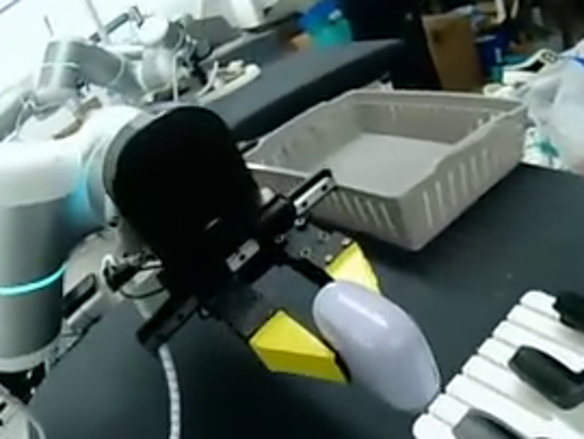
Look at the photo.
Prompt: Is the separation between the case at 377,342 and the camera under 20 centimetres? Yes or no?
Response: Yes.

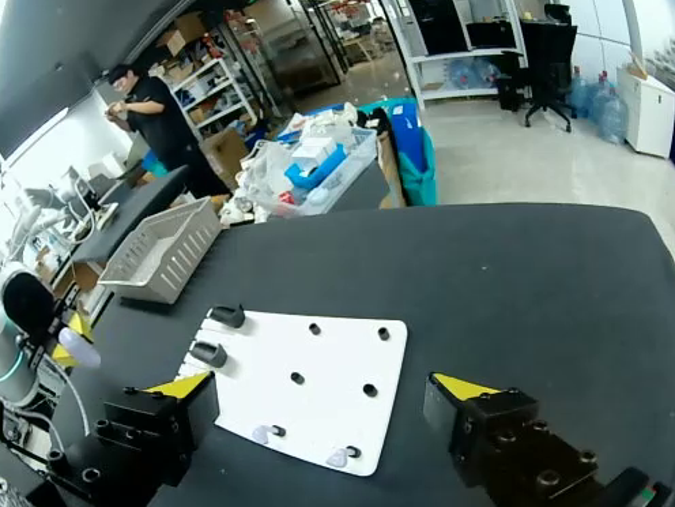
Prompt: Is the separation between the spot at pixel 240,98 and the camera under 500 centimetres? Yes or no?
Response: Yes.

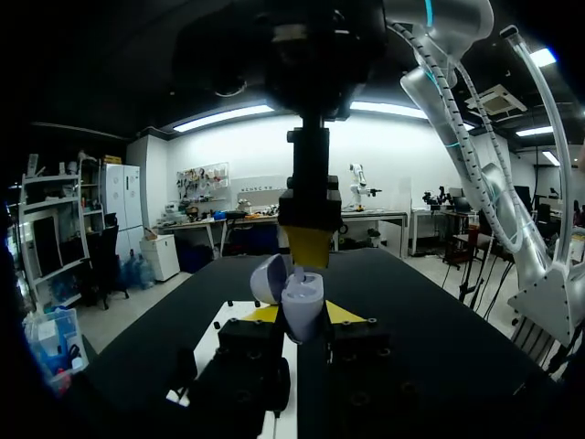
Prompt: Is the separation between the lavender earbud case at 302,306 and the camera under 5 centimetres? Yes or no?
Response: No.

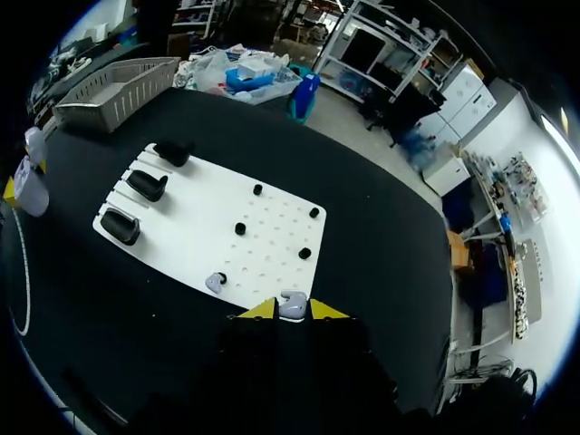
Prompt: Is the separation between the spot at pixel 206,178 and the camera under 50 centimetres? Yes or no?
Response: Yes.

